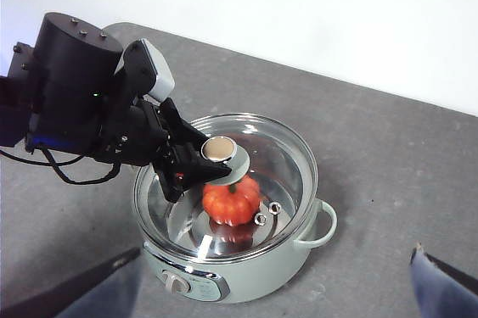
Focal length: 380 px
Find a pot. Give the pixel, then the depth in m. Answer: (255, 275), 0.464 m
Does this frame include the pumpkin? Answer: Yes.
